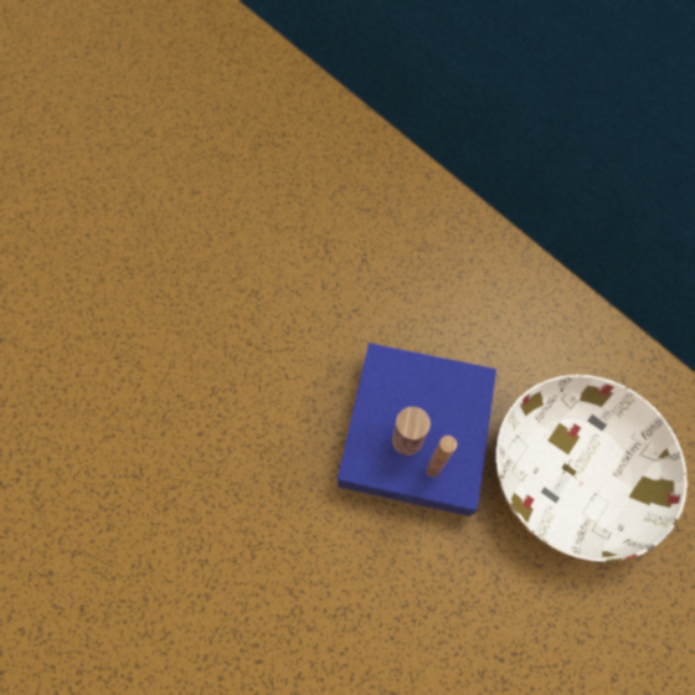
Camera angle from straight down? 23°.
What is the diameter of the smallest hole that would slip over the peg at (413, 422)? 0.7 inches.
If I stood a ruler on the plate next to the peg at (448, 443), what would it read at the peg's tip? 2.4 inches.
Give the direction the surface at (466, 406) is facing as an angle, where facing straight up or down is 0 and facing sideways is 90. 0°.
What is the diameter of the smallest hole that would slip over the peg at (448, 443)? 0.3 inches.
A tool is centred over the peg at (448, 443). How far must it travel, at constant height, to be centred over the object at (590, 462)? 3.5 inches.
